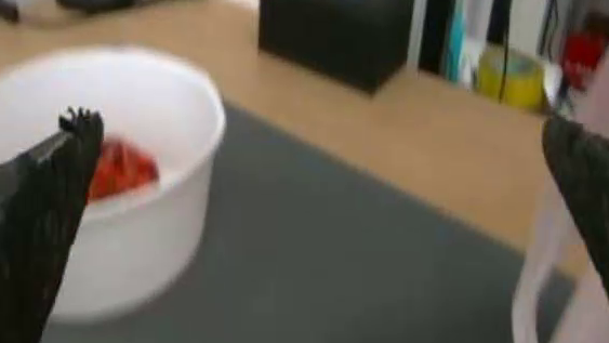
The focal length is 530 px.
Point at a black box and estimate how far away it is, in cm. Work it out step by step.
Location: (331, 20)
Edges: (260, 0), (407, 44)
Span in pixels = √((407 − 260)² + (44 − 0)²) = 153 px
Physical span ≈ 22.2 cm
Distance = focal length × physical span ÷ span in pixels = 530 × 22.2 ÷ 153 = 76.9 cm
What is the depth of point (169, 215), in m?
0.399
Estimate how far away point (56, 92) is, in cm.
52.8
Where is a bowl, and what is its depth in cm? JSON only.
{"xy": [136, 238], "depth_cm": 38.3}
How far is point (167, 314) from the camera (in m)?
0.426
